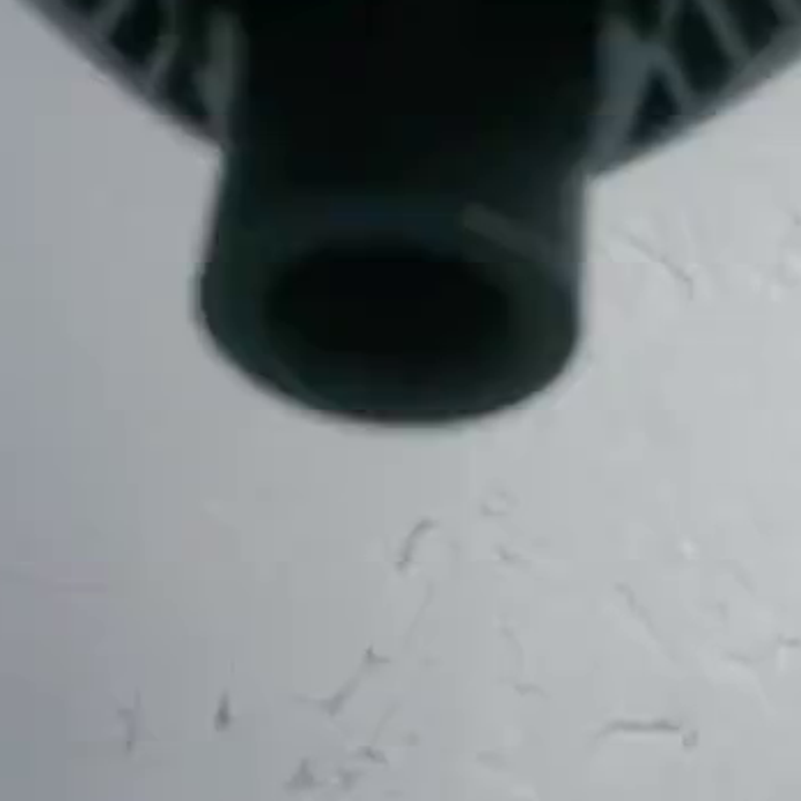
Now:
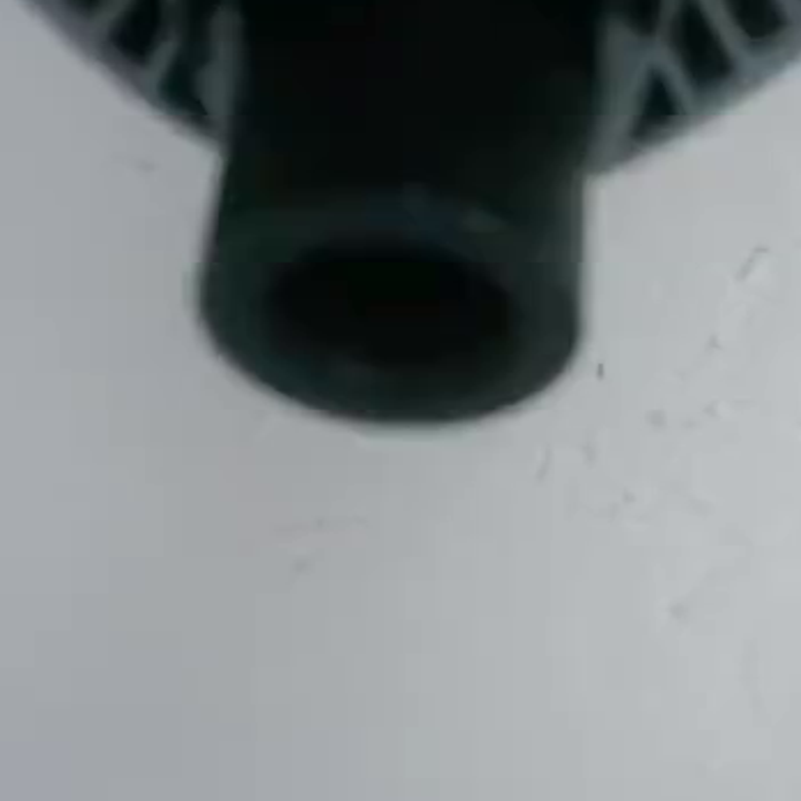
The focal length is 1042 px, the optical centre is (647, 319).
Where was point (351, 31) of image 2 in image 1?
on the gripper
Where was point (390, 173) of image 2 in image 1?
on the gripper
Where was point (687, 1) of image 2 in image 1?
on the gripper
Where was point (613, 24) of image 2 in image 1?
on the gripper
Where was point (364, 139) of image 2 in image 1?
on the gripper
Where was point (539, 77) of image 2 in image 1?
on the gripper
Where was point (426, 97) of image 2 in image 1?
on the gripper
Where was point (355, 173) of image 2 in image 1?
on the gripper
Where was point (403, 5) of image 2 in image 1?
on the gripper
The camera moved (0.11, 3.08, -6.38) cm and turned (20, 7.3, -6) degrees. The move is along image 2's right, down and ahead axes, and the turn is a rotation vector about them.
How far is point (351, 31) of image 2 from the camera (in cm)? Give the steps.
In image 1: it moves with the camera, so can't triangulate
Estimated depth: about 5.3 cm
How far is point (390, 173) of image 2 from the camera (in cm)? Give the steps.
In image 1: it moves with the camera, so can't triangulate
Estimated depth: about 4.9 cm
